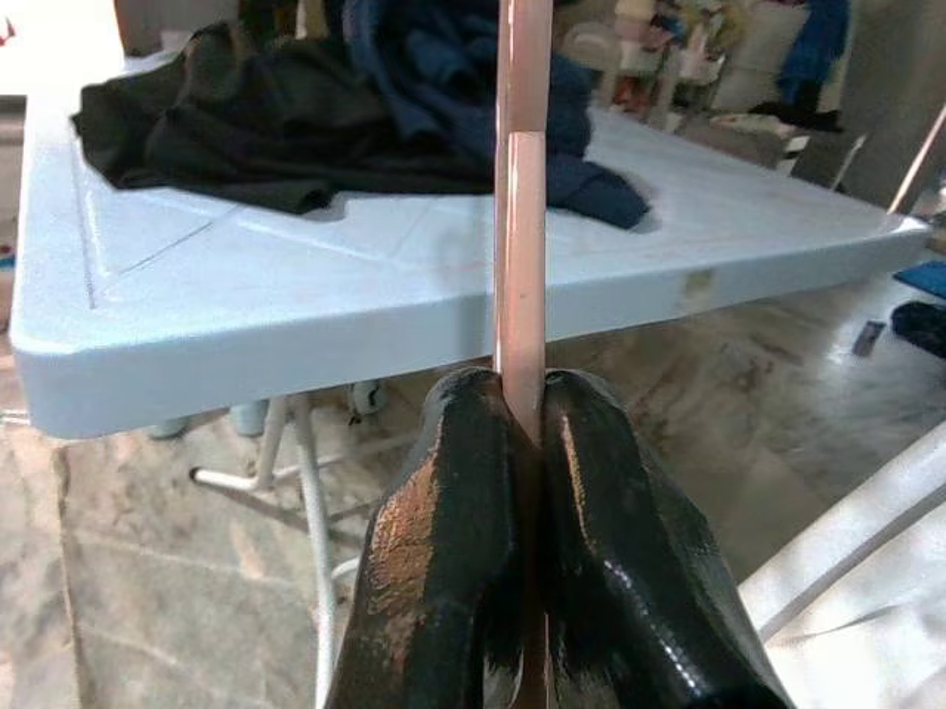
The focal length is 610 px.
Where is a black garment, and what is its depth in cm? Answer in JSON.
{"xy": [277, 129], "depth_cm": 42.6}
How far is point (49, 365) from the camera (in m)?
0.234
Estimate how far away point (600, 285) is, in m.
0.391
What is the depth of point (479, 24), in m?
0.493
